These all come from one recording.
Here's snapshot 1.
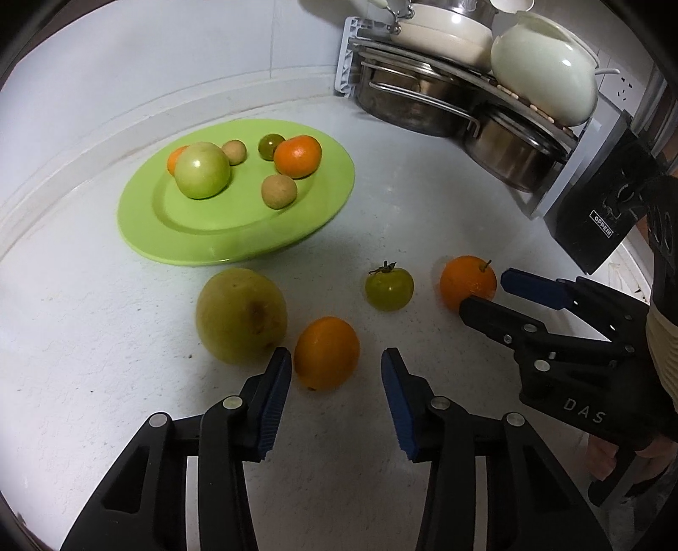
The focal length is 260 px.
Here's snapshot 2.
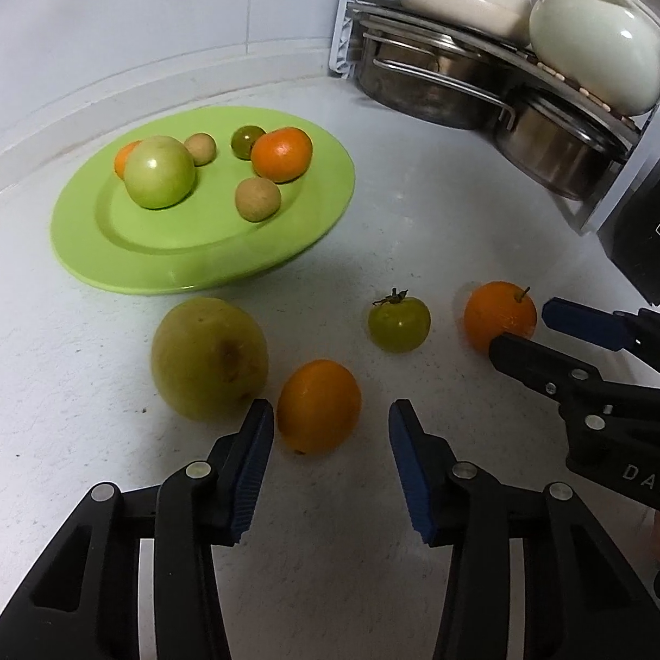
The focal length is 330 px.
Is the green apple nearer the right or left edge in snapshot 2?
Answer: left
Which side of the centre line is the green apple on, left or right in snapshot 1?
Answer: left
